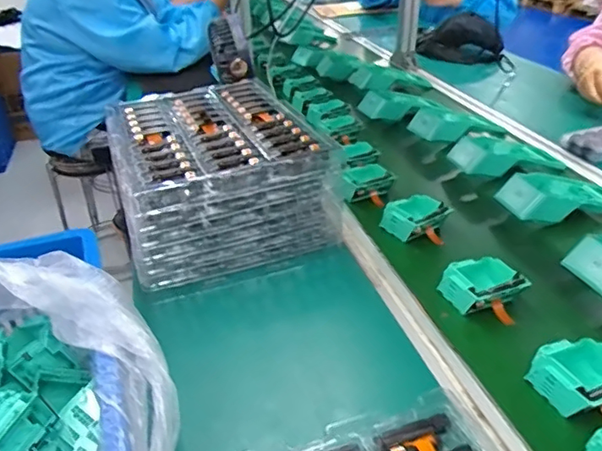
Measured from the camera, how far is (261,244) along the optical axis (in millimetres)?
699

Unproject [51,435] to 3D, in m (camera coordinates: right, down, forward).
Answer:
(-0.260, 0.218, 0.532)

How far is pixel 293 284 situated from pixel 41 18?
1.235m

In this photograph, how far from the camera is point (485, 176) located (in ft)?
3.056

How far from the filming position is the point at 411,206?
0.803 m

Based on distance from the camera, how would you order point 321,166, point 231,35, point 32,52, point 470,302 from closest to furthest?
point 470,302 → point 321,166 → point 231,35 → point 32,52

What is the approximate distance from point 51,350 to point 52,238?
151mm

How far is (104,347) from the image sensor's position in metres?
0.516

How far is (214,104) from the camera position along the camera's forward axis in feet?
2.930

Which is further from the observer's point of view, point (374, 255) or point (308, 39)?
point (308, 39)

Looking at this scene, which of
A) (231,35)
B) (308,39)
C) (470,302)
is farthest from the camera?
(308,39)

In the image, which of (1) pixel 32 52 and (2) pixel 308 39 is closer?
(1) pixel 32 52

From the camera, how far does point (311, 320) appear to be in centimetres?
64.4

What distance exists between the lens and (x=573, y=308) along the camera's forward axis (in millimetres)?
667

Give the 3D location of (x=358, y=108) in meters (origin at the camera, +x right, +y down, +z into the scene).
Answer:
(0.125, -0.254, 1.192)

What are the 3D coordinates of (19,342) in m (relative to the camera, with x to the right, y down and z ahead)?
(-0.377, 0.156, 0.685)

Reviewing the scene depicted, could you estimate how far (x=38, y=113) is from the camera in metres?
1.579

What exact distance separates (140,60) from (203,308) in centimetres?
101.8

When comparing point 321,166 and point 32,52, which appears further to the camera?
point 32,52

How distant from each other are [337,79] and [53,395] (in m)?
1.073

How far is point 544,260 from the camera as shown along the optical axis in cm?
76.2

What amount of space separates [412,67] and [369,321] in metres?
1.116

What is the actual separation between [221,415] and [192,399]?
0.043m
